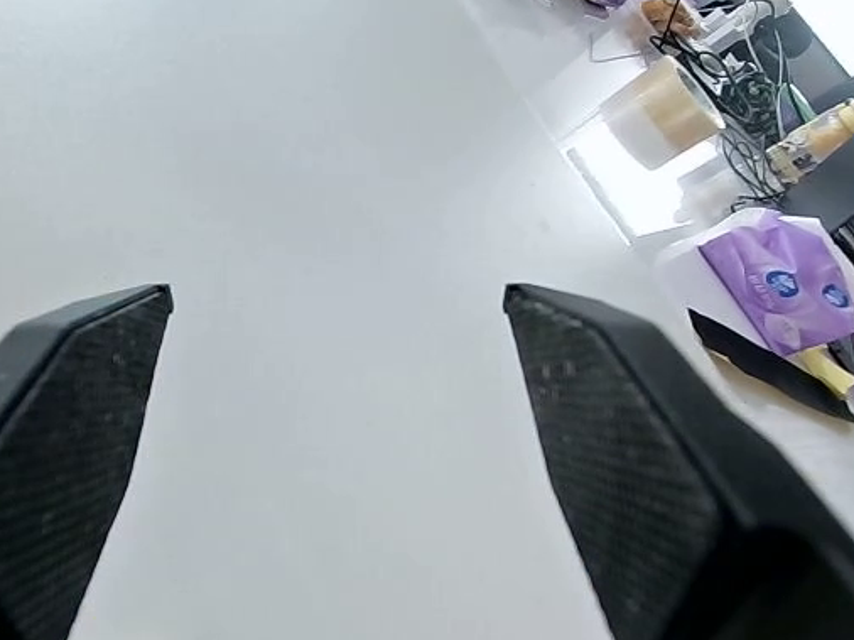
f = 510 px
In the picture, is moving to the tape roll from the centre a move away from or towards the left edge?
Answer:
away from
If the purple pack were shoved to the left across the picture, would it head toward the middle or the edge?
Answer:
the middle
